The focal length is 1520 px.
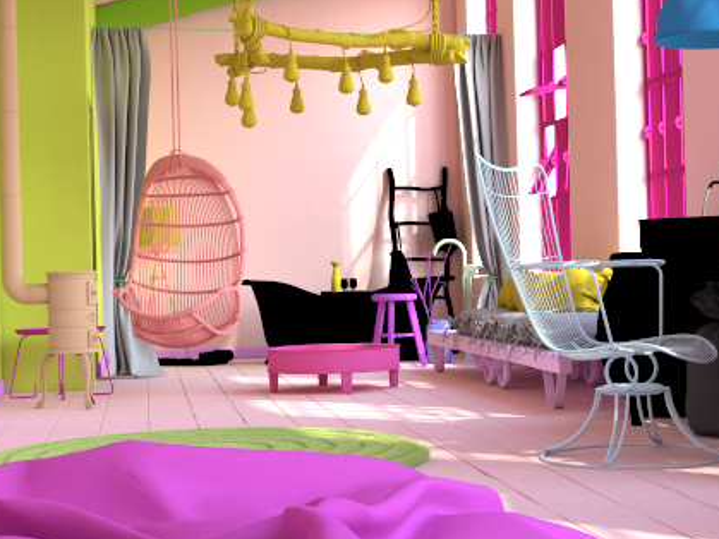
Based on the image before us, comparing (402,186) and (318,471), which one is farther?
(402,186)

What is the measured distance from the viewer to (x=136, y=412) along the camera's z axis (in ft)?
29.0

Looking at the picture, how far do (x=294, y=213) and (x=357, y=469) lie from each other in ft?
37.9

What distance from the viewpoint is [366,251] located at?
14.3 meters

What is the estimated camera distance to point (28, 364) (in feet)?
35.0

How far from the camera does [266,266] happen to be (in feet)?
46.5

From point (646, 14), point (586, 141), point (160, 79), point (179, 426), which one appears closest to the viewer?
point (179, 426)

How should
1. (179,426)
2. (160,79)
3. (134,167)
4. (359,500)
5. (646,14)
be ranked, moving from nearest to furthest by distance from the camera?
(359,500), (179,426), (646,14), (134,167), (160,79)

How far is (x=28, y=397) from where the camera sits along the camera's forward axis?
10171mm

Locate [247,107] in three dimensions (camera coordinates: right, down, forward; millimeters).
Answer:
(-688, -1003, 9438)

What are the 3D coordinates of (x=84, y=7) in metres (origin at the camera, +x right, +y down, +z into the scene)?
(-1.92, -1.84, 10.74)

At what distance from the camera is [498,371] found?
32.4ft

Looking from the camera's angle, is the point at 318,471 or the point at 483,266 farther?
the point at 483,266

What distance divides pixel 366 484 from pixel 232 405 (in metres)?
6.48

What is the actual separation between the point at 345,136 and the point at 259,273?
1.52 metres

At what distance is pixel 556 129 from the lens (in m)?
11.8

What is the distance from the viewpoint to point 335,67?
1035 cm

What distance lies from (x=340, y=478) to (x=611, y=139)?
7.34 m

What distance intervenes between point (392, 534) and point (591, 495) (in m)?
3.09

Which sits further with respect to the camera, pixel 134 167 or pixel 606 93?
pixel 134 167

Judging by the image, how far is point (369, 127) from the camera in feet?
47.0

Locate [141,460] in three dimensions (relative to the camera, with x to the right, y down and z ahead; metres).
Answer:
(-0.35, 0.31, 2.50)

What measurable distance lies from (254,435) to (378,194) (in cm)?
759
